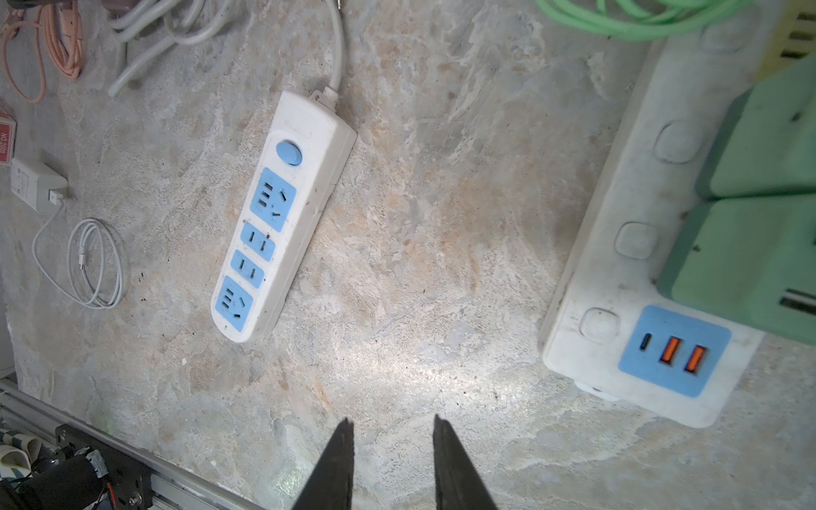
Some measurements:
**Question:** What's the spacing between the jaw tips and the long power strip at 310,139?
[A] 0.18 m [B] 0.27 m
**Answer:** A

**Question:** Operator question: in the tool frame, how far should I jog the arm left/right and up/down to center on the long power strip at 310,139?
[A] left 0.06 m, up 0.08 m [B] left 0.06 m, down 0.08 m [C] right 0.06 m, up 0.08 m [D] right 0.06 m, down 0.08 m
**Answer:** A

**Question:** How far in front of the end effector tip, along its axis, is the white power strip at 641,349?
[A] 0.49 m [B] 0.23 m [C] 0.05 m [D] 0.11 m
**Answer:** C

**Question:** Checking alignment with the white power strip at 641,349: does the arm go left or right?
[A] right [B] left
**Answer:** A

